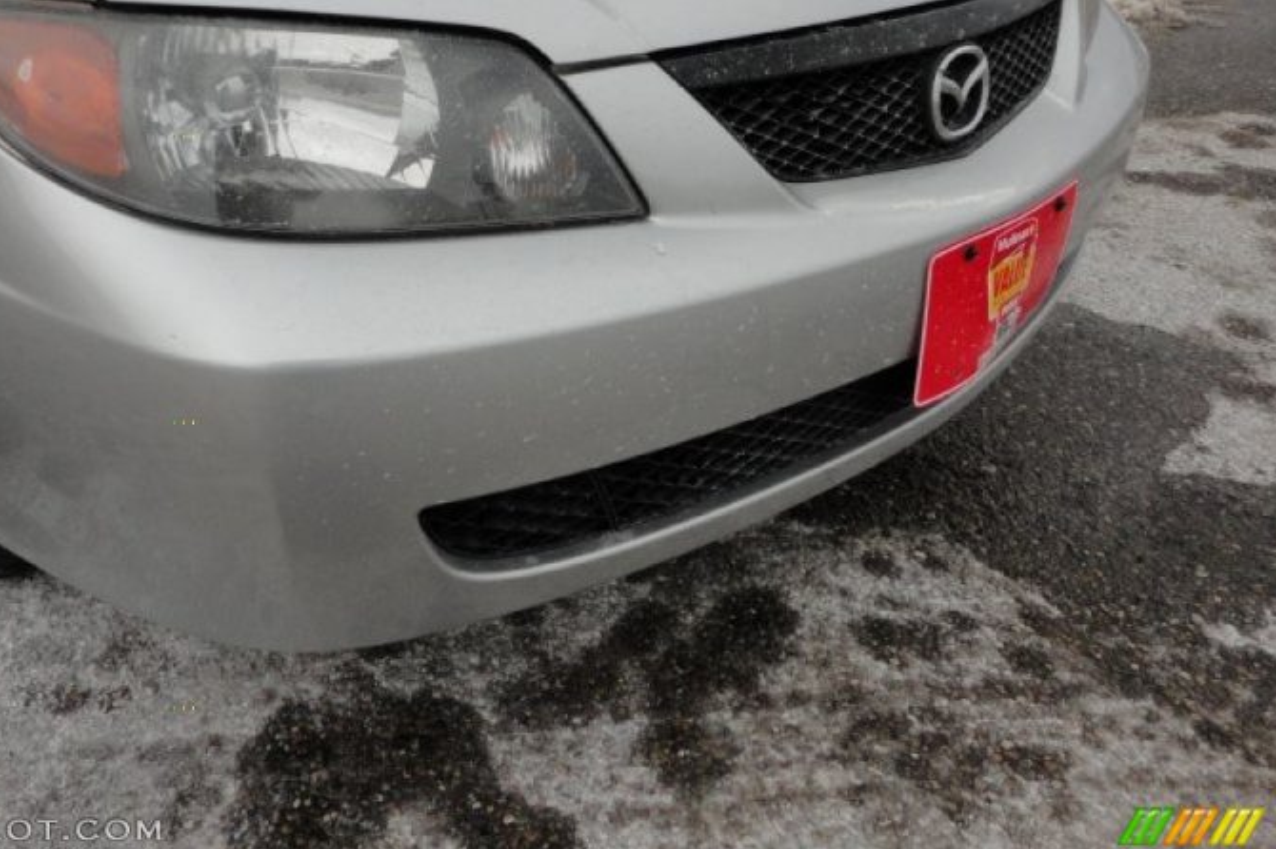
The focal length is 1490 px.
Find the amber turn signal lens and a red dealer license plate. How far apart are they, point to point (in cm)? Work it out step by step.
Amber turn signal lens: at (48, 86), depth ~ 99.6 cm
Red dealer license plate: at (987, 294), depth ~ 124.1 cm
Offset in the image plane ~ 71.0 cm
Depth offset = 124.1 - 99.6 = 24.5 cm
Distance = sqrt(offset in the image plane**2 + depth offset**2) = sqrt(71.0**2 + 24.5**2) = 75.1 cm
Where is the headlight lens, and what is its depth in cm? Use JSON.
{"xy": [284, 122], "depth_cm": 102.1}
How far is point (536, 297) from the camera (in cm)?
101.5
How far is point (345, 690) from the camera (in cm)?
127.8
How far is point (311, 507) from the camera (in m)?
1.009
